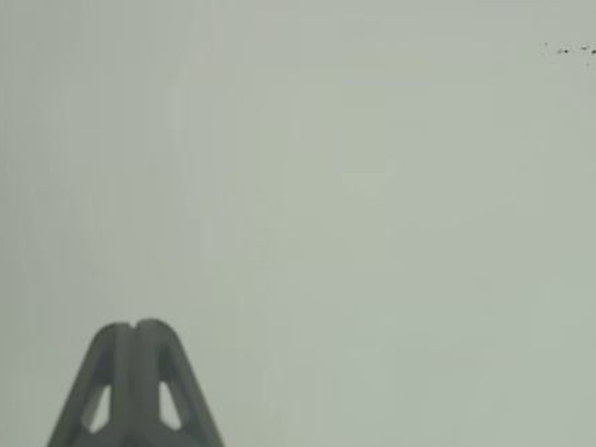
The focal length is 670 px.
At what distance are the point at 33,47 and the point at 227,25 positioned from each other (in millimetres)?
166

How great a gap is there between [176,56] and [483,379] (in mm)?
512

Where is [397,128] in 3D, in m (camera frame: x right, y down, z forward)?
(0.087, -0.084, 0.647)

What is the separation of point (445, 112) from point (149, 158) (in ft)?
0.88

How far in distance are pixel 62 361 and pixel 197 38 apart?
0.39 metres

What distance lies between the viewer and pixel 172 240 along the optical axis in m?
0.67

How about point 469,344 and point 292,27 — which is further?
point 469,344

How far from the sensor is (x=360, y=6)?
590 millimetres

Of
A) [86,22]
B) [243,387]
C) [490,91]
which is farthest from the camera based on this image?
[243,387]

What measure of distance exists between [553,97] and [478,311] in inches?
9.28

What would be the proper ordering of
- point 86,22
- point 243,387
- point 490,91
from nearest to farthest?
point 86,22 → point 490,91 → point 243,387

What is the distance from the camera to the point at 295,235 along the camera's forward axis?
0.69m

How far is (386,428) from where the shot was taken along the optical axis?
2.762 ft

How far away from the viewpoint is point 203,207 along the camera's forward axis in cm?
65.8

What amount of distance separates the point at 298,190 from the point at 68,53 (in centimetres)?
24.6

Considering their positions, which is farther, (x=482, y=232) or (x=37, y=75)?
(x=482, y=232)

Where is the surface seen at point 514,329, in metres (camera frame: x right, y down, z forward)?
(0.234, 0.119, 0.784)

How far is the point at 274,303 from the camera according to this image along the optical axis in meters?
0.73

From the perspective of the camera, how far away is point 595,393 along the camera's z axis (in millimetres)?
848

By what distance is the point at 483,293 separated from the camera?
2.477 feet

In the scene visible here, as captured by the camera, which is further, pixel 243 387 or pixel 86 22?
pixel 243 387

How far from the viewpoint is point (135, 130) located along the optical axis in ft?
2.00

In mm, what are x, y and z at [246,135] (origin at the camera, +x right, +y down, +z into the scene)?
(-48, -80, 629)
